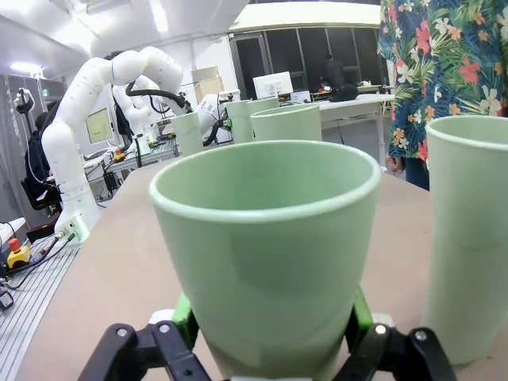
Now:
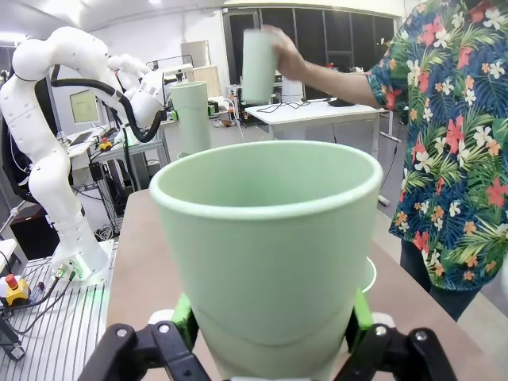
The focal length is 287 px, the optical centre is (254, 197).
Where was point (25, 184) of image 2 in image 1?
[43, 198]
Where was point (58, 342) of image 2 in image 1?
[46, 291]
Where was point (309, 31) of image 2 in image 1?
[314, 49]
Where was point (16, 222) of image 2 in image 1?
[32, 230]
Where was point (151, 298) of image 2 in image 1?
[133, 219]
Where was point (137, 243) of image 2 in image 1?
[132, 192]
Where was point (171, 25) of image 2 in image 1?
[180, 54]
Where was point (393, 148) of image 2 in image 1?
hidden
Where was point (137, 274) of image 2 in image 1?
[126, 208]
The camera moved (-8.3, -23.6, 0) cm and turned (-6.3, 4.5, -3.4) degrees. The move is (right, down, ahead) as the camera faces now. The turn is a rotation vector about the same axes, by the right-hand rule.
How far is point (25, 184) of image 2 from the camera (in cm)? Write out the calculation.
In image 1: (43, 198)
Lens distortion: too large to triangulate
Estimated depth ≈ 219.5 cm
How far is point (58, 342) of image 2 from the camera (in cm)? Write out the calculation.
In image 1: (46, 291)
Lens distortion: too large to triangulate
Estimated depth ≈ 56.5 cm
